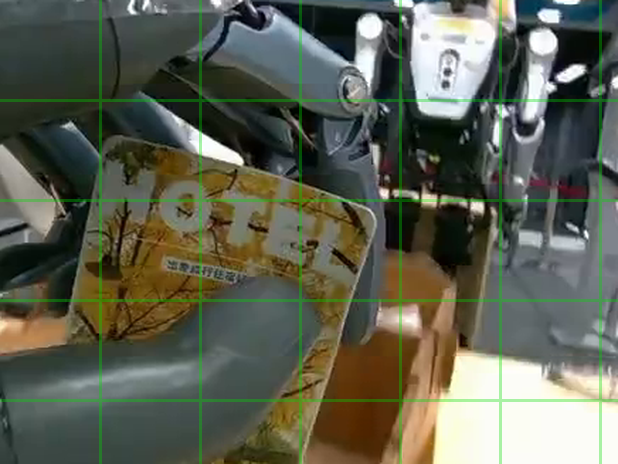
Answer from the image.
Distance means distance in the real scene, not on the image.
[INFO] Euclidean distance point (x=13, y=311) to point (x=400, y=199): 5.9 ft.
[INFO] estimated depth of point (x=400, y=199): 7.2 ft.
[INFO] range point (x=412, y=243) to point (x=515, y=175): 1.4 ft.
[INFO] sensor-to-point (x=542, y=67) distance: 6.6 ft.
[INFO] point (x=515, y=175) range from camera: 6.8 ft.
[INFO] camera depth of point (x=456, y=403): 1.5 ft.
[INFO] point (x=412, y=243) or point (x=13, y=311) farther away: Point (x=412, y=243).
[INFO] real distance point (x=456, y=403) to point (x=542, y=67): 5.9 ft.
